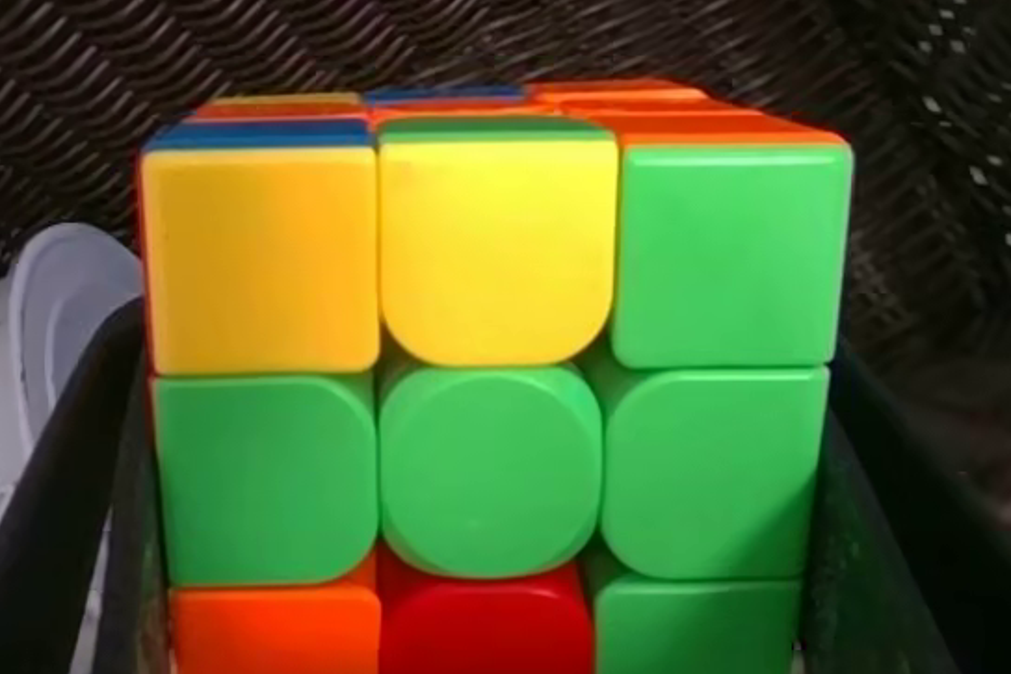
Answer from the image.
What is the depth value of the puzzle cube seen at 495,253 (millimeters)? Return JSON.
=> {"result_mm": 102}
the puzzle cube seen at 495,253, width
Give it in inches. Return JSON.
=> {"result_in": 0.8}
